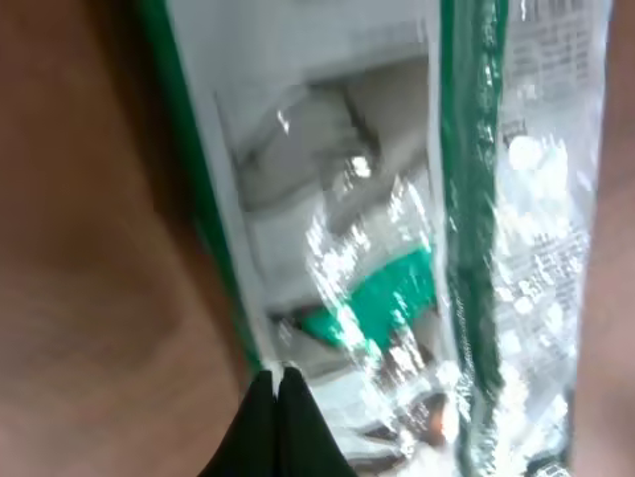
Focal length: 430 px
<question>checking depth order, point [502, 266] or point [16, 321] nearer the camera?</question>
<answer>Point [16, 321].</answer>
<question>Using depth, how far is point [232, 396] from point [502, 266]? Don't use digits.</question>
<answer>Ninety-one millimetres.</answer>
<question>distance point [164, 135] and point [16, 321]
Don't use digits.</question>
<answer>Fifty-one millimetres.</answer>
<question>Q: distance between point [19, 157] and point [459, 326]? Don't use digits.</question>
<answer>One hundred twenty-four millimetres.</answer>
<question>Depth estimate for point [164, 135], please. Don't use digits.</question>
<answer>Ninety-one millimetres.</answer>
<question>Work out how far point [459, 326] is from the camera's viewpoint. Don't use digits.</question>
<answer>One hundred thirty-six millimetres.</answer>
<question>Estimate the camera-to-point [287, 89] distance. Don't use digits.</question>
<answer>Eighty-five millimetres.</answer>
